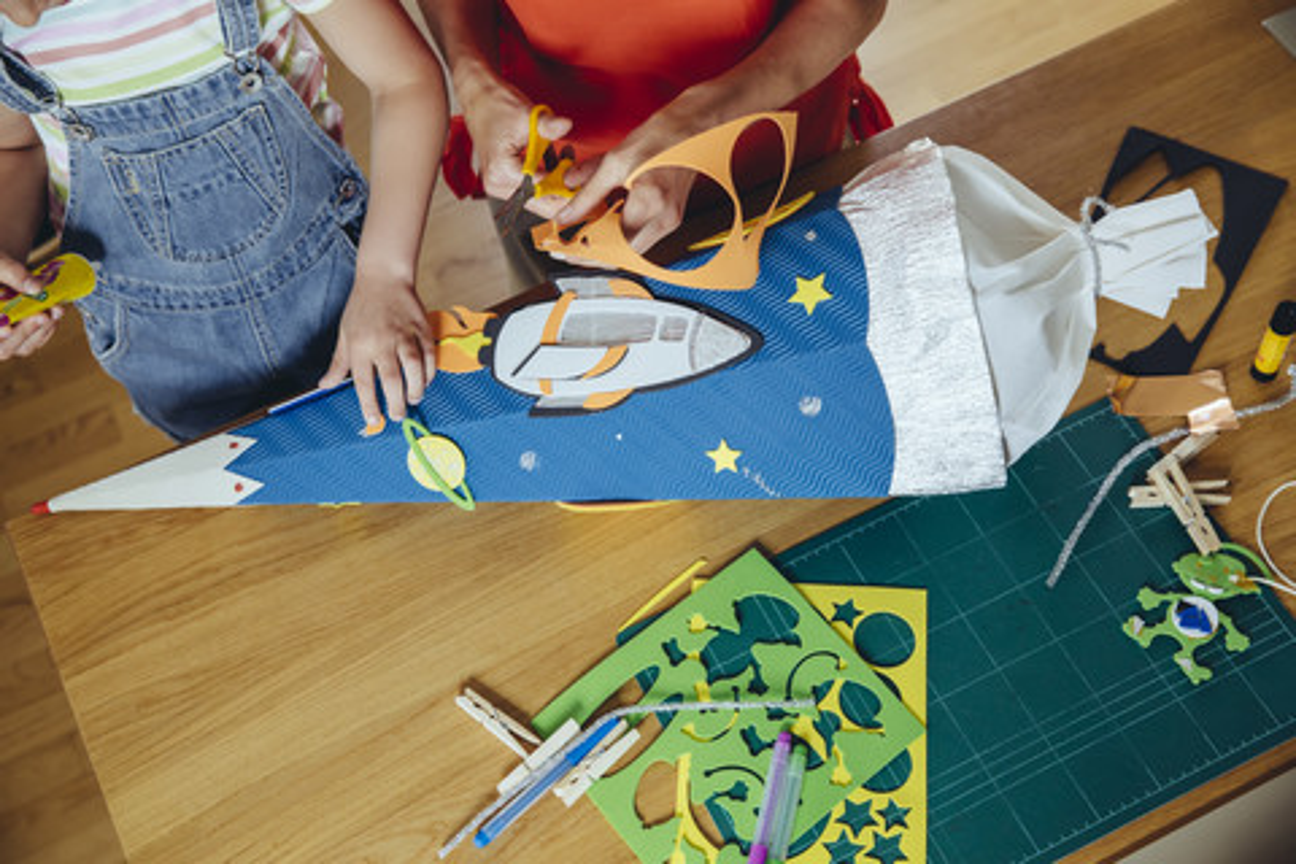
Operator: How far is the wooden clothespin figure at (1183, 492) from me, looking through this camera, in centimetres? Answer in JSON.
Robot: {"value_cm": 103.9}
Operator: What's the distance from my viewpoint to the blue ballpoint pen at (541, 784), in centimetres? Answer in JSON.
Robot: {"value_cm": 100.4}
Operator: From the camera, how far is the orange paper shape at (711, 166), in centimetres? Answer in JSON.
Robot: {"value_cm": 99.7}
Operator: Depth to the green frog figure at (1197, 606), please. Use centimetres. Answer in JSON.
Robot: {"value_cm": 101.8}
